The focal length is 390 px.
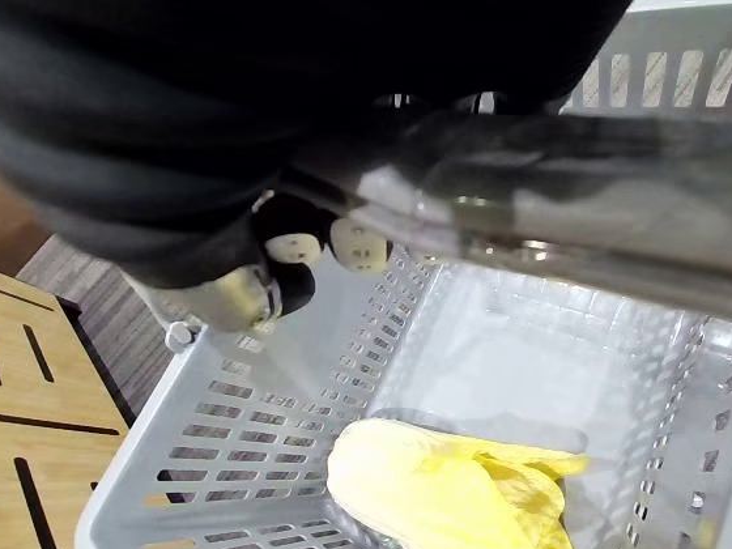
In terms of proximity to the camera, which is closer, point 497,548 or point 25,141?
point 25,141

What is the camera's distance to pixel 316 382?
0.299 metres

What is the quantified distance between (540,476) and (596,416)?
6.0 cm

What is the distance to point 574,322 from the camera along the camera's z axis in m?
0.320

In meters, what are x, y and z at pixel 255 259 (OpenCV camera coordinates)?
(-0.025, -0.003, 0.088)

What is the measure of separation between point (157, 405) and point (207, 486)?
0.061 metres

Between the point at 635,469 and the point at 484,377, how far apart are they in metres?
0.116

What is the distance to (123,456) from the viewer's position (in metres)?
0.216

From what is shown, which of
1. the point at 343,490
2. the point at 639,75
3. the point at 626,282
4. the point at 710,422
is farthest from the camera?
the point at 343,490

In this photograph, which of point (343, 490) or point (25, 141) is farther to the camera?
point (343, 490)

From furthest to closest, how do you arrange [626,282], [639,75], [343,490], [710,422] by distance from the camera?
1. [343,490]
2. [639,75]
3. [710,422]
4. [626,282]

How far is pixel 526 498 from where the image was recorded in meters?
0.276

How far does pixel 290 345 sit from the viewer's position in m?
0.264

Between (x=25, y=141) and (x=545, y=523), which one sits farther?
(x=545, y=523)

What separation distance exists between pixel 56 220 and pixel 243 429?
0.717ft

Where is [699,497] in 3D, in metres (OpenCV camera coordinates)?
(0.117, 0.078, 0.134)

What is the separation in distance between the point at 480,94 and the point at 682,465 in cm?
20.0

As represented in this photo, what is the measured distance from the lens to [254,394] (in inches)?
9.88

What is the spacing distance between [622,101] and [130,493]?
36.7cm

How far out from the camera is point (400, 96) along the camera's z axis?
6.7 cm

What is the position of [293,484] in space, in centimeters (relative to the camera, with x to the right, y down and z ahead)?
(-5.6, 16.1, 30.3)

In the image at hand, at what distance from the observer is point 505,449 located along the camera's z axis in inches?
11.59

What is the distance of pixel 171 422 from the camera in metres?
0.228
